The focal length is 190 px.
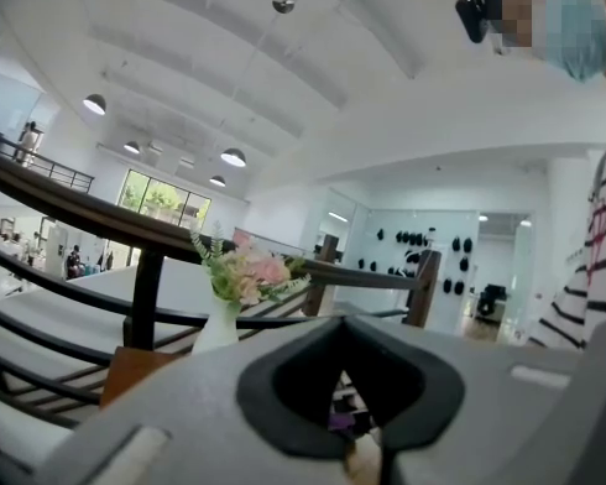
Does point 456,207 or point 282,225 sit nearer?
point 456,207

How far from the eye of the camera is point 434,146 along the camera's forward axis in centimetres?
147.0

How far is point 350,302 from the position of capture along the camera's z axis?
12.556 ft

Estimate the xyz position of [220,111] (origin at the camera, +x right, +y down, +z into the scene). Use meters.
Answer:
(-2.104, -3.079, 3.842)

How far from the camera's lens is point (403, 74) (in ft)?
6.254

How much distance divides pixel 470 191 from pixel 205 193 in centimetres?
678.8

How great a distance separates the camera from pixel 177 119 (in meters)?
4.061

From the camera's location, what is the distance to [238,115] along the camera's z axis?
3892 millimetres

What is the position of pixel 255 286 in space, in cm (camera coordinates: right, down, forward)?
(-8.2, 7.6, 32.1)

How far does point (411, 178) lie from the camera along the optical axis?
3236 millimetres

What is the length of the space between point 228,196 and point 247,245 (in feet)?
19.790

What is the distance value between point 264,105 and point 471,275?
536.8cm

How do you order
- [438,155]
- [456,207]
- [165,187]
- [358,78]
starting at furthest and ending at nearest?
[165,187] > [456,207] > [358,78] > [438,155]

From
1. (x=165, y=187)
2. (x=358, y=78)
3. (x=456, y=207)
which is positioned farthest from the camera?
(x=165, y=187)

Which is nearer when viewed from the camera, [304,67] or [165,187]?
[304,67]

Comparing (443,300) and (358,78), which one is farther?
(443,300)

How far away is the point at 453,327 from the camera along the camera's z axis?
2.487 metres

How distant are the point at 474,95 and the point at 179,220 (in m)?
6.863

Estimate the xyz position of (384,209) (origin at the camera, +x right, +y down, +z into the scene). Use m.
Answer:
(1.895, -0.766, 4.062)

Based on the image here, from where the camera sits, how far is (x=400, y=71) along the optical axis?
1876 mm

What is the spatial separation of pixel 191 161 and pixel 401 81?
5.937 metres

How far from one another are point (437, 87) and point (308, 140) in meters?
2.783

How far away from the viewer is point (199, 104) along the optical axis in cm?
368.4
